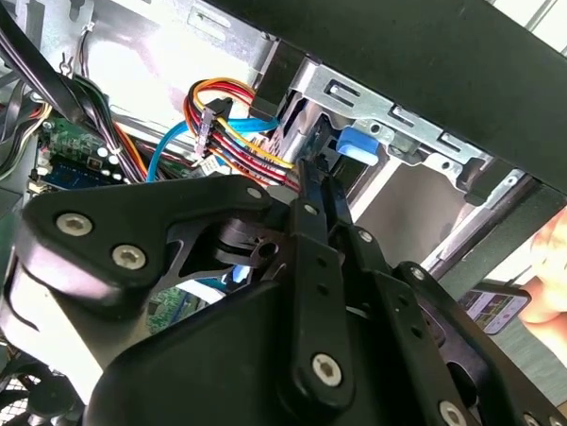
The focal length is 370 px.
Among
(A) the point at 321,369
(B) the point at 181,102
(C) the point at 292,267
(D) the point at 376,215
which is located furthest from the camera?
(B) the point at 181,102

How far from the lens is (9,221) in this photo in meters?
0.33

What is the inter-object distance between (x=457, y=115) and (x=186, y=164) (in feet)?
0.73

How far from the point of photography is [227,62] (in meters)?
0.28

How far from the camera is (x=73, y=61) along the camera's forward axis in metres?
0.22

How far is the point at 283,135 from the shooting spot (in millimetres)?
187

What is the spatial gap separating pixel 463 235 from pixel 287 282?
0.361ft

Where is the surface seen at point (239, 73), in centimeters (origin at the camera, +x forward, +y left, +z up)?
(28.4, 3.4, 10.6)

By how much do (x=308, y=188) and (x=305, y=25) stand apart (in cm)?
5.2

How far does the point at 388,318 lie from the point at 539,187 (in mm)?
100

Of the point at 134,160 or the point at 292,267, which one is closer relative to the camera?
the point at 292,267

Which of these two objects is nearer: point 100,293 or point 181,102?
point 100,293

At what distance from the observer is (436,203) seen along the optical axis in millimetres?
207

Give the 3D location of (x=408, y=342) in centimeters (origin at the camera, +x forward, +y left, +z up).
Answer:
(8.0, -2.7, -2.8)

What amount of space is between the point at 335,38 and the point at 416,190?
0.15m

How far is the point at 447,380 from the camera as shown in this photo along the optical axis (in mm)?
75

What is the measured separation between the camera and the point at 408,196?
9.46 inches

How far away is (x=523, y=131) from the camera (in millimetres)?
128

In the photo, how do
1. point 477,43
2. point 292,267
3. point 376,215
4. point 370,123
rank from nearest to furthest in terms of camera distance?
point 292,267 < point 477,43 < point 370,123 < point 376,215

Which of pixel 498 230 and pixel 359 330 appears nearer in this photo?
pixel 359 330

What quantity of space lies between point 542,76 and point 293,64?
7.9 centimetres

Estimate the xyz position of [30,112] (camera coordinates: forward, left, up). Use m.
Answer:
(0.250, 0.171, 0.068)

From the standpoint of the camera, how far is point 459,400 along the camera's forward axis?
0.07 meters
